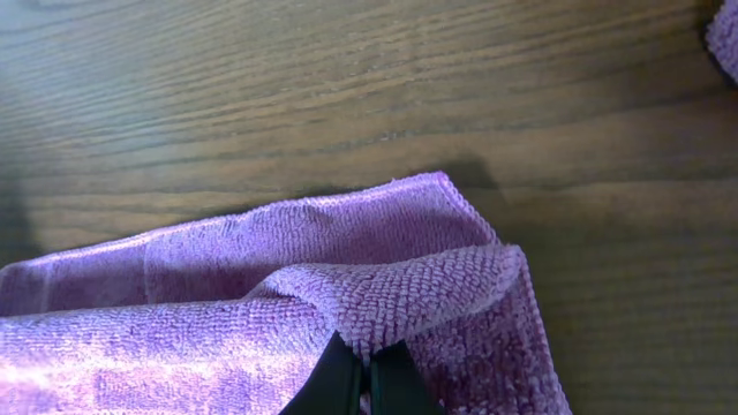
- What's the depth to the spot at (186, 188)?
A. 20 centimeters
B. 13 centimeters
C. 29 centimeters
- A
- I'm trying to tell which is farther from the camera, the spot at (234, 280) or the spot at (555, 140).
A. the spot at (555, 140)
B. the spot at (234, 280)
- B
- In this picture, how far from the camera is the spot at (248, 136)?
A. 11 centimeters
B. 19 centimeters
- B
